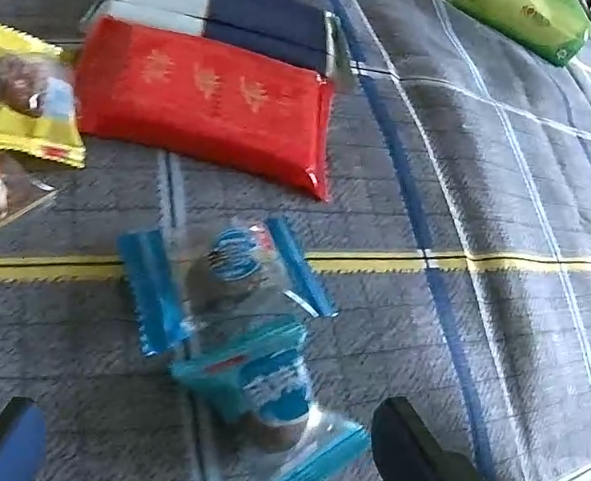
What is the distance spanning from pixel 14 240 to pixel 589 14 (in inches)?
49.78

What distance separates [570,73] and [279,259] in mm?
395

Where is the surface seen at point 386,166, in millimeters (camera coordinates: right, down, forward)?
(42, -33, 219)

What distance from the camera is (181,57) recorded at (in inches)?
7.22

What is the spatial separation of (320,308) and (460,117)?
163 millimetres

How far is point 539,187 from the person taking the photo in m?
0.269

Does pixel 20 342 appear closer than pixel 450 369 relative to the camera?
Yes

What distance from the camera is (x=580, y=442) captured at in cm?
19.7

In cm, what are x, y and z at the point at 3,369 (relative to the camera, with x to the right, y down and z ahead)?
(-8.4, 3.7, 12.2)

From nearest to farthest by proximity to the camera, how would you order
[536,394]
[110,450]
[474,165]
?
[110,450] < [536,394] < [474,165]

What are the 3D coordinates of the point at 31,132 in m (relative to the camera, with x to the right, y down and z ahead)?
(-0.085, -0.037, 0.142)

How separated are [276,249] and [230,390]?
49 mm

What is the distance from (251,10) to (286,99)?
0.196 feet

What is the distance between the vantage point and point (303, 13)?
231 millimetres

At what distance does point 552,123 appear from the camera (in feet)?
1.046

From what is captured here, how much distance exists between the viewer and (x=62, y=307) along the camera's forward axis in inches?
5.43

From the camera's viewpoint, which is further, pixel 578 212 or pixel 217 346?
pixel 578 212

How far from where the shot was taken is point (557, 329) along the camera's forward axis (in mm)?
221

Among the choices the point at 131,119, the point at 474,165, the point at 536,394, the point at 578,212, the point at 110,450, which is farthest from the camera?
the point at 578,212

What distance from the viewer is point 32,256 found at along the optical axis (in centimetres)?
14.1

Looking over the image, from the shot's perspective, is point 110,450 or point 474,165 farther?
point 474,165

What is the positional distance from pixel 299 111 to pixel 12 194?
0.375 feet

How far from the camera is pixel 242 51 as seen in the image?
19.7cm
